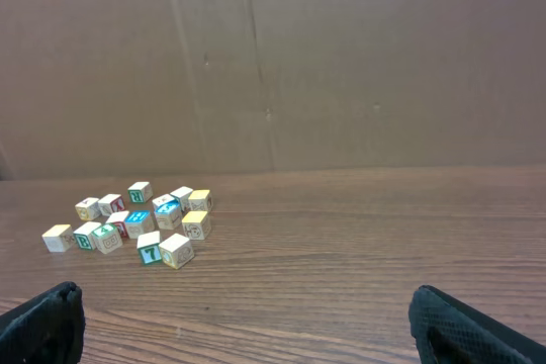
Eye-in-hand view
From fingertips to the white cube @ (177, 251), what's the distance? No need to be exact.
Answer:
Measured at the fingertips, my distance to the white cube @ (177, 251) is 13 in.
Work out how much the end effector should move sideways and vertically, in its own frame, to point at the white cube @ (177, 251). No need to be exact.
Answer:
To line the gripper up with the white cube @ (177, 251) in its own frame, it should move 4 in to the left and 7 in down.
